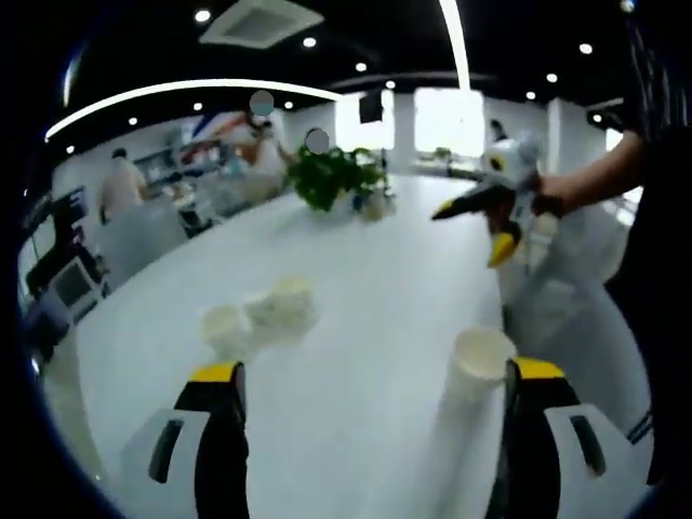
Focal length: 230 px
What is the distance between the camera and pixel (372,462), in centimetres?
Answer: 18.9 centimetres or so.
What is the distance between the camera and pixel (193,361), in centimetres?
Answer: 29.4 centimetres or so.
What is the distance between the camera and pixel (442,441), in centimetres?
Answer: 20.3 centimetres or so.
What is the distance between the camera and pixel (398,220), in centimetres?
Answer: 85.2 centimetres or so.
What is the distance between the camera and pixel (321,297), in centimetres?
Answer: 46.0 centimetres or so.
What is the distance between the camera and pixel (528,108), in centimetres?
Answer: 323.8 centimetres or so.
